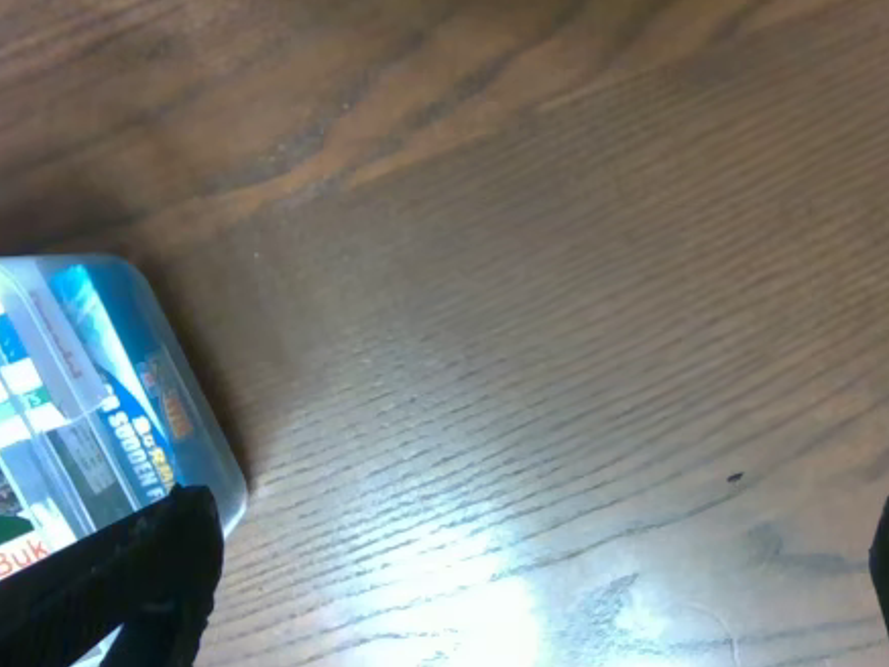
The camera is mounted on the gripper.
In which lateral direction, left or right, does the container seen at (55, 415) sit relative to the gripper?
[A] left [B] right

A

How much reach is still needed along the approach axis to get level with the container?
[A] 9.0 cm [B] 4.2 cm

A

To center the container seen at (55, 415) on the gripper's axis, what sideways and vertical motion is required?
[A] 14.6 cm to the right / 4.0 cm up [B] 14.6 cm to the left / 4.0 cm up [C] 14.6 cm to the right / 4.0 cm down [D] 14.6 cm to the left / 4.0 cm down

D

